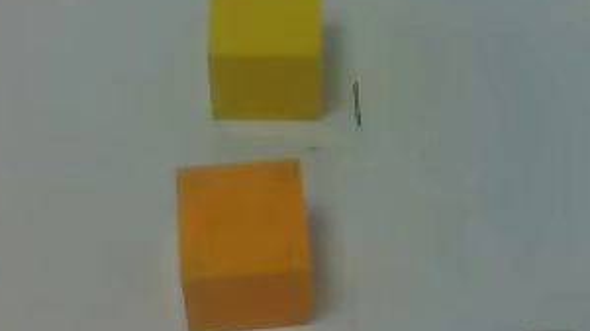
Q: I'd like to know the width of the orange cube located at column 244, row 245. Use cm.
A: 4.0 cm or so.
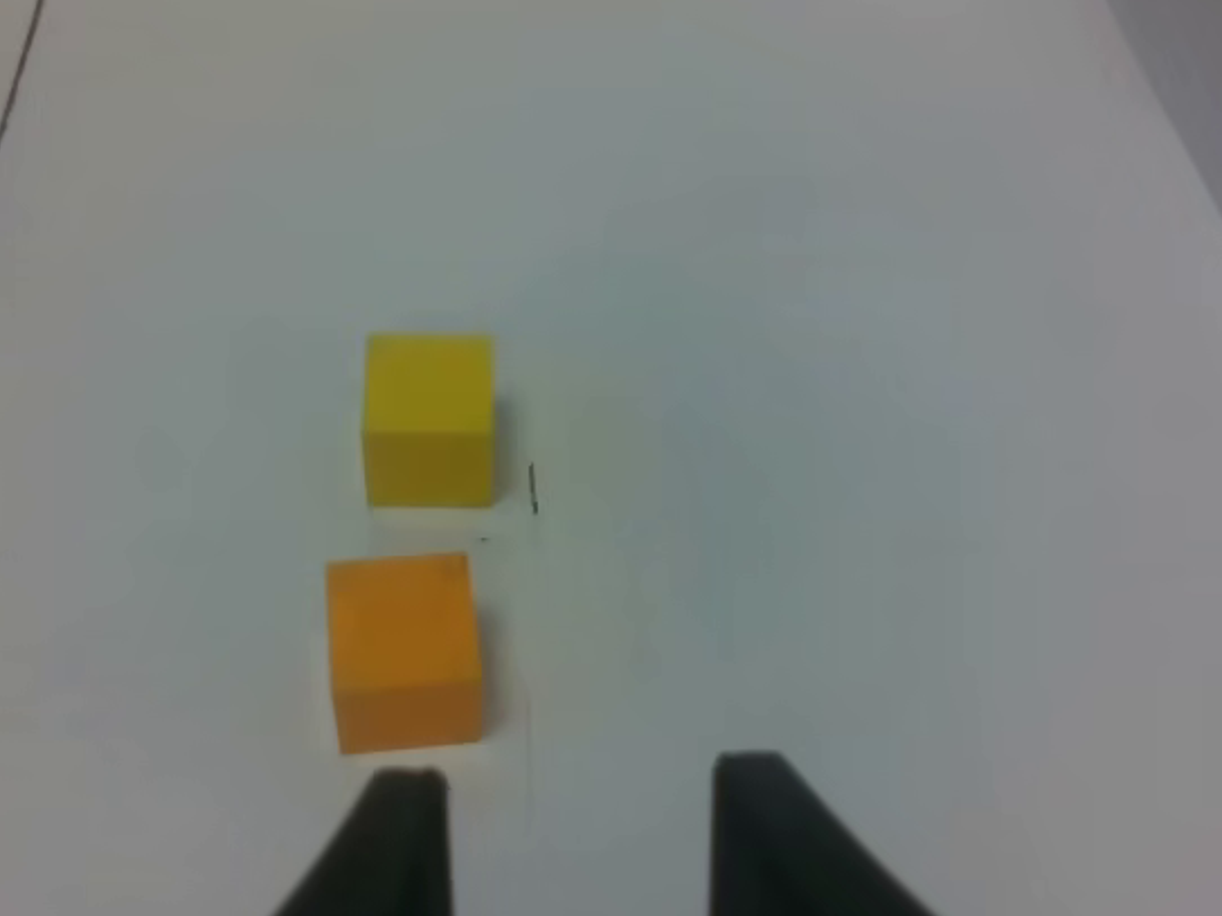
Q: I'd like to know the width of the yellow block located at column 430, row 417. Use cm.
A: 3.8 cm or so.
